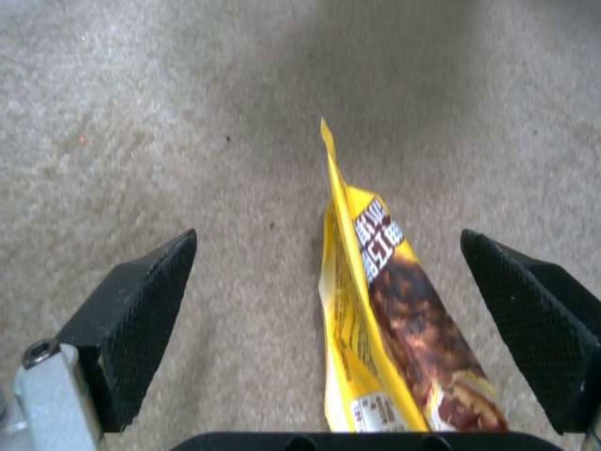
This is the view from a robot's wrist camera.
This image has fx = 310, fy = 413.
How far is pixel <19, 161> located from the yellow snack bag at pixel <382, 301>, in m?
0.243

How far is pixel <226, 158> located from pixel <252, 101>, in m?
0.042

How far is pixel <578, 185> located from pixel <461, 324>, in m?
0.123

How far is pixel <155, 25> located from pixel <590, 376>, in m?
0.307

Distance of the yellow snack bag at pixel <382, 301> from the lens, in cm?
14.5

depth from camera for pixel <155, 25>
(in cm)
25.5

